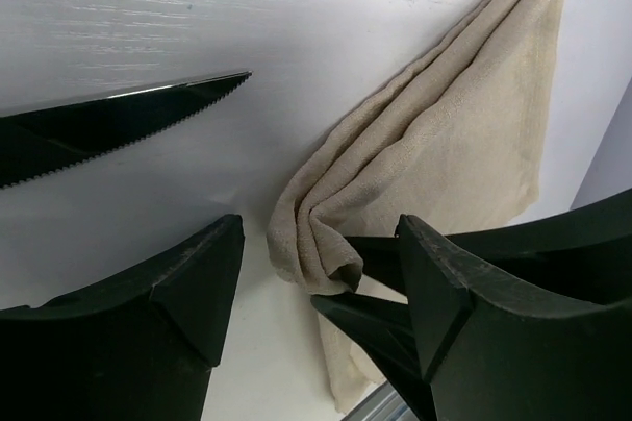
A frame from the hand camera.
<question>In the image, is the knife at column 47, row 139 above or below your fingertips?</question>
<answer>above</answer>
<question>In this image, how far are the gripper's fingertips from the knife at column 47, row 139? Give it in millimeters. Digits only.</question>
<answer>86</answer>
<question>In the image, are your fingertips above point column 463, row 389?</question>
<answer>yes</answer>
